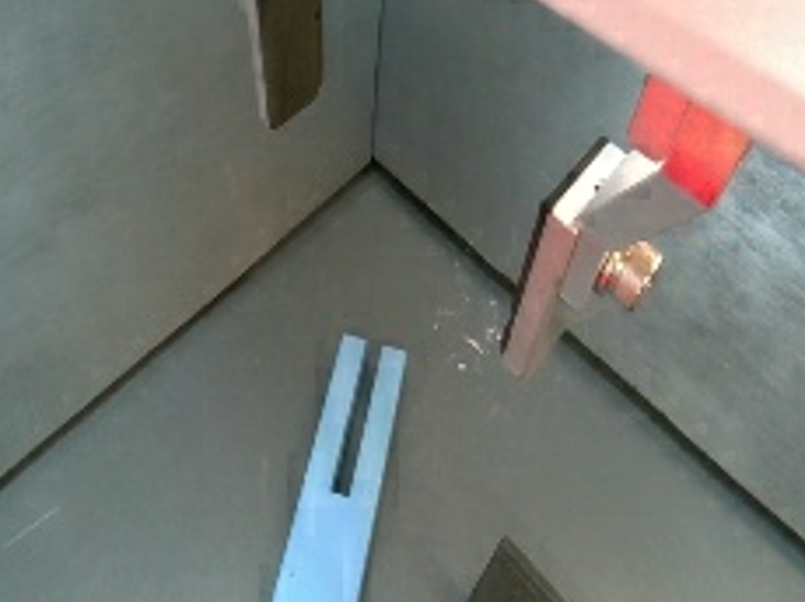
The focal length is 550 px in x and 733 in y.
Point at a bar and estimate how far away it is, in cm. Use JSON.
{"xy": [341, 530], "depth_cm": 27.5}
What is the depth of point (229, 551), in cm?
28.5
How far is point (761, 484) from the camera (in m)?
0.288
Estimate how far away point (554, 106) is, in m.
0.345
